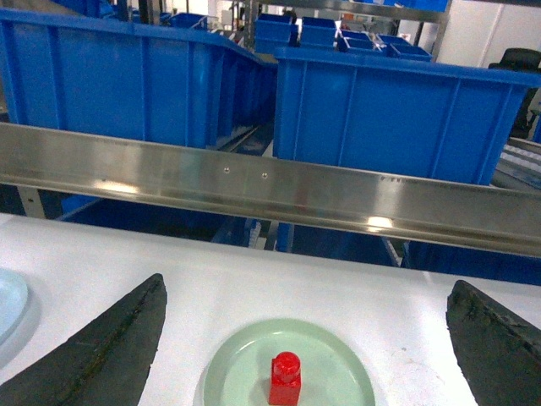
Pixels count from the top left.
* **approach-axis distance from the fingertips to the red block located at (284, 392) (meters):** 0.125
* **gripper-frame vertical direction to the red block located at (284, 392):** down
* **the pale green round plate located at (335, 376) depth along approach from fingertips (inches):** 6.5
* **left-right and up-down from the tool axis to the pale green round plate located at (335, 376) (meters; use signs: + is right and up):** (0.057, -0.292)
